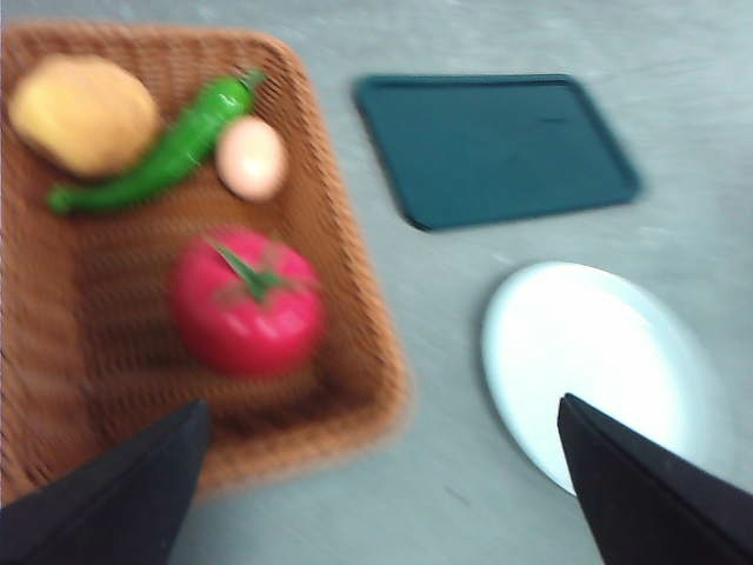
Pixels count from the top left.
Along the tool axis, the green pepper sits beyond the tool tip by 25.6 cm.
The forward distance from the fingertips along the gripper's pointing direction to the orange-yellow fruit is 20.9 cm.
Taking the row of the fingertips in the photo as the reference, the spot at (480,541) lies below it.
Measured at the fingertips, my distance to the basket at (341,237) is 21.9 cm.
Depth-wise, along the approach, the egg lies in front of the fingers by 26.0 cm.
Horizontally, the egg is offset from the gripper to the left.
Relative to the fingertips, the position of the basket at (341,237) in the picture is higher.
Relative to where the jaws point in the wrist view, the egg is 2.5 cm up.
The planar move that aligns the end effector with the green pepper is 14.7 cm left and 2.7 cm up.
